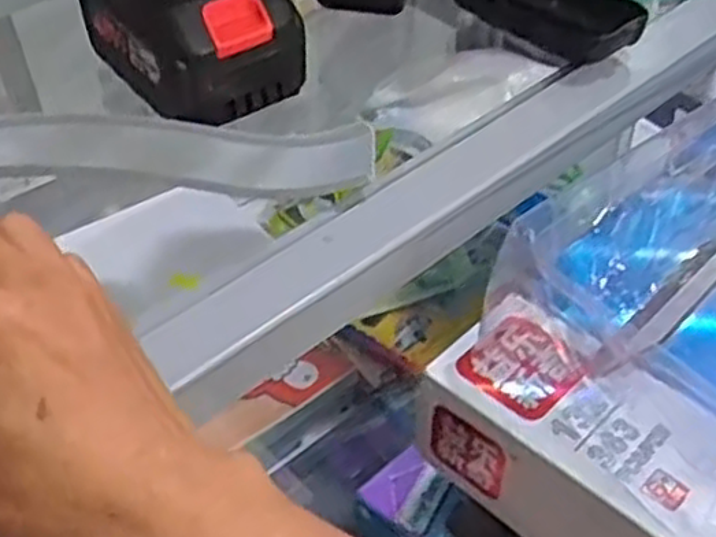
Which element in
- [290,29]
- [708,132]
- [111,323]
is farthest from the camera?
[708,132]

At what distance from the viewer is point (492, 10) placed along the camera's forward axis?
508mm

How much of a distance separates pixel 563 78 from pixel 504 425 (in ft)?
0.646

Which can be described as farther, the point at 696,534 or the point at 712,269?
the point at 712,269

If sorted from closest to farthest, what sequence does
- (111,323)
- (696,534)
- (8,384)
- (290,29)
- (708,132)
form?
(8,384), (111,323), (696,534), (290,29), (708,132)

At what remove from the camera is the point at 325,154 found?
427mm

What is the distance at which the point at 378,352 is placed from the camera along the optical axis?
723mm

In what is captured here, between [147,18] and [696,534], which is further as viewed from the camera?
[147,18]

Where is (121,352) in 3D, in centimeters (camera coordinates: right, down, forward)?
(-7.6, 2.7, 29.7)

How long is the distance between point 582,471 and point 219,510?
16.6 cm

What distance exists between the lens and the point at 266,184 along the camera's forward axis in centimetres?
41.6

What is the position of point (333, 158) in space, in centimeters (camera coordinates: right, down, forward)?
(-1.1, -5.1, 42.2)

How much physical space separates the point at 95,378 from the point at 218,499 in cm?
5.3

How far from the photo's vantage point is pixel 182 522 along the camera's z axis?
273mm

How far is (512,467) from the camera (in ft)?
1.320

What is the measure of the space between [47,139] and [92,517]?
0.736 ft

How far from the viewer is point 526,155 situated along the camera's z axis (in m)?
0.499

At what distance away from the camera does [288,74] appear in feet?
1.496

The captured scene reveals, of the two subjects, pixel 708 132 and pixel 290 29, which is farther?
pixel 708 132

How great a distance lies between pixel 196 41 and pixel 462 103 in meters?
0.531

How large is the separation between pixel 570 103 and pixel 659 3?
124 millimetres

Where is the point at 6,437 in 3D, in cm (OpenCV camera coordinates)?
(-10.1, 4.8, 26.5)

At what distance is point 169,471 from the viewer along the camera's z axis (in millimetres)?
279
